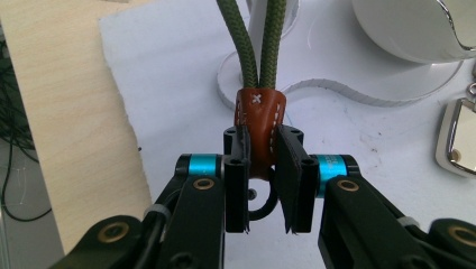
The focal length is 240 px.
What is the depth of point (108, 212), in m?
0.208
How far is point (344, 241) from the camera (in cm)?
6.4
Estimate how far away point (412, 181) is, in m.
0.214
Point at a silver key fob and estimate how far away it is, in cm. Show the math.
Pixel: (457, 139)
Edge pixels: (455, 100), (455, 173)
Size in pixels = 173 − 100 = 73 px
True size ≈ 6.6 cm
Distance = focal length × true size / size in pixels = 240 × 6.6 / 73 = 21.7 cm
